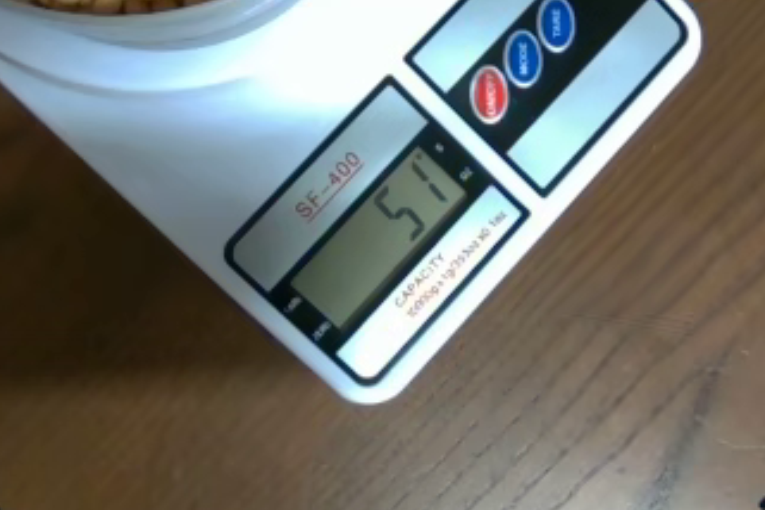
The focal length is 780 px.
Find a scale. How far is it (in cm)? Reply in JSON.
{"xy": [353, 151], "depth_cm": 21.2}
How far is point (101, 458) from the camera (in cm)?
22.0
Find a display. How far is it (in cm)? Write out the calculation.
Location: (418, 198)
Opposite edges: (315, 303), (445, 170)
Apparent size = sqrt((445 - 315)^2 + (303 - 170)^2) = 186 px
Actual size: about 5.1 cm
Depth = focal length * actual size / apparent size = 780 * 5.1 / 186 = 21.4 cm
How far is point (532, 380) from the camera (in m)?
0.23
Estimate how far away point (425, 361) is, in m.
0.21
